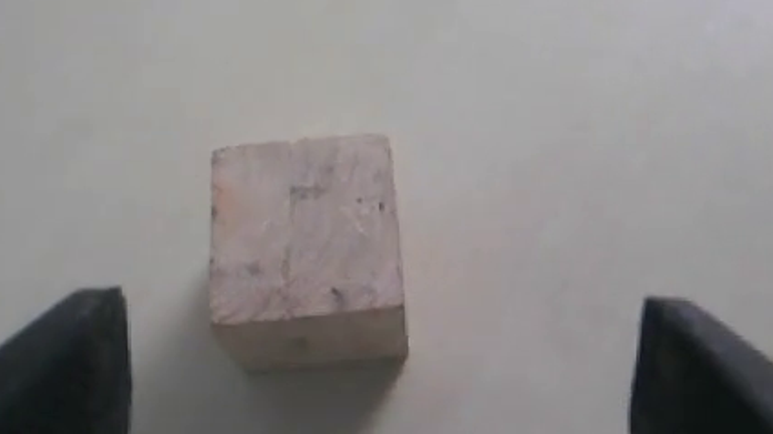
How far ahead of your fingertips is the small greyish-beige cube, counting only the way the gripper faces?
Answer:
Looks like 2.5 inches.
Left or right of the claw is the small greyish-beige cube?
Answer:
I'm going with left.
